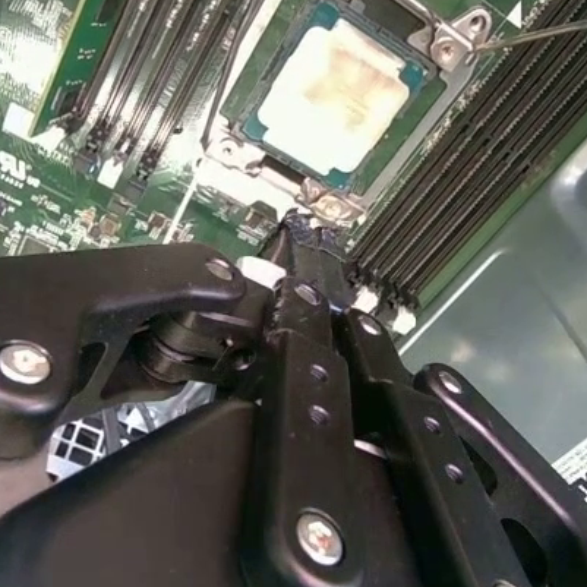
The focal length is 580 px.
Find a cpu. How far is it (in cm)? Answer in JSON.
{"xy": [343, 87], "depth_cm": 20.2}
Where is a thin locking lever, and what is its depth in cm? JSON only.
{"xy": [586, 24], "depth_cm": 19.3}
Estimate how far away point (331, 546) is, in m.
0.06
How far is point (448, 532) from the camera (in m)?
0.07
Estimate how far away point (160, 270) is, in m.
0.10
